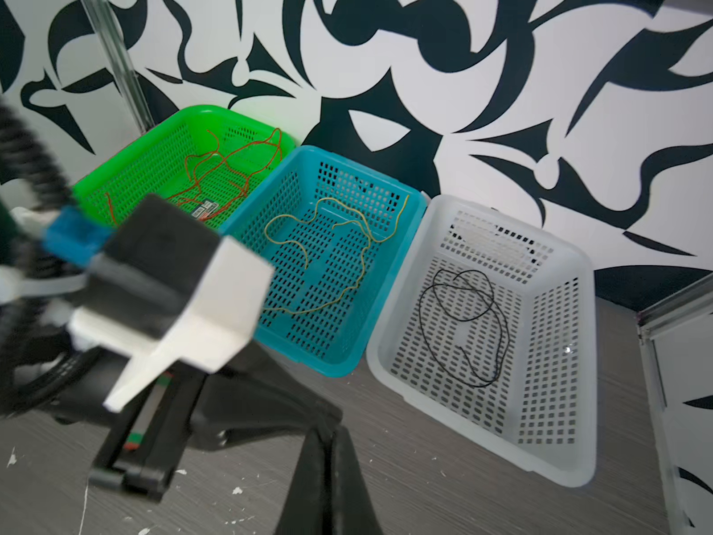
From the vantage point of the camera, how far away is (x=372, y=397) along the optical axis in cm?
43.9

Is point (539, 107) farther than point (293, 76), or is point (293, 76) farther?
point (293, 76)

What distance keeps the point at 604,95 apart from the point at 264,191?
0.493m

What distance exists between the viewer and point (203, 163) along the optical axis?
632mm

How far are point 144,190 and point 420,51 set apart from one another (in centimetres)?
52.7

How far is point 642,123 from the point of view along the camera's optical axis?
43.7cm

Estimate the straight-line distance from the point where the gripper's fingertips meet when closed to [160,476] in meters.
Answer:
0.080

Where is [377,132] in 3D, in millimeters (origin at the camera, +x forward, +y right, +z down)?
(564, 36, -233)

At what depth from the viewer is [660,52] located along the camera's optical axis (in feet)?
1.269

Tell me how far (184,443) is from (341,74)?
547 mm

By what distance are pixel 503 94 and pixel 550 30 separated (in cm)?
7.9

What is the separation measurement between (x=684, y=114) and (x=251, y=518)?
2.316 ft

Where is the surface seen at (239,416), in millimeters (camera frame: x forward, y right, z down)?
(137, -56, 66)

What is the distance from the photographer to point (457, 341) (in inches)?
19.77

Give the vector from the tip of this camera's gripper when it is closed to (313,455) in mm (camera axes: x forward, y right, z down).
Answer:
(-17, -3, -6)

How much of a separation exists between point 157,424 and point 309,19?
555 millimetres

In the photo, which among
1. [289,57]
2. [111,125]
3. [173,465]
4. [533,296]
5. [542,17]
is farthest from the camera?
[111,125]

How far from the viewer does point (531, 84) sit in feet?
1.463

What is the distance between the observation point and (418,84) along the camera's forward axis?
49.0cm

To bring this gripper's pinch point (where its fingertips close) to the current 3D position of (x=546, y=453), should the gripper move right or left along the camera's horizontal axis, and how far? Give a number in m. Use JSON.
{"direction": "right", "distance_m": 0.244}

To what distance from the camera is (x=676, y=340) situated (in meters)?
0.577

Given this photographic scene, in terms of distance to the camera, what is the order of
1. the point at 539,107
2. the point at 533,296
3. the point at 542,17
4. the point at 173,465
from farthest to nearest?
the point at 533,296 > the point at 539,107 > the point at 542,17 > the point at 173,465

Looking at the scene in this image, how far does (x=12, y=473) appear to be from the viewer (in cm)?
32.2

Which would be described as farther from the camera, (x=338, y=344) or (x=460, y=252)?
(x=460, y=252)

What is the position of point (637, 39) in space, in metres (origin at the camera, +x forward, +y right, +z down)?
(0.385, 0.326, -0.249)

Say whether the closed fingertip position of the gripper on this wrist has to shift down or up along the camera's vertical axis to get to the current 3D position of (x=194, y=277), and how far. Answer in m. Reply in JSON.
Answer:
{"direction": "up", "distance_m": 0.049}

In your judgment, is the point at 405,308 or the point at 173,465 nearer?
the point at 173,465
